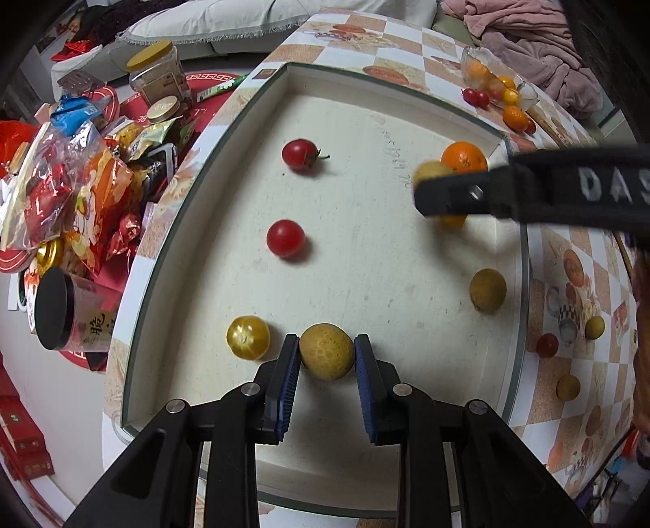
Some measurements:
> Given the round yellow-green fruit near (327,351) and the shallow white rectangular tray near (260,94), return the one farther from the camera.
the shallow white rectangular tray
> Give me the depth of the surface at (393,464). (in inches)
roughly 4.7 in
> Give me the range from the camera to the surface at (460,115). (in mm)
roughly 161 mm
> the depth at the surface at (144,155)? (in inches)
roughly 11.0 in
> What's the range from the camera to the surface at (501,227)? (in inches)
roughly 6.3 in
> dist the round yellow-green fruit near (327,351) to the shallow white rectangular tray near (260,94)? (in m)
roughly 0.179 m
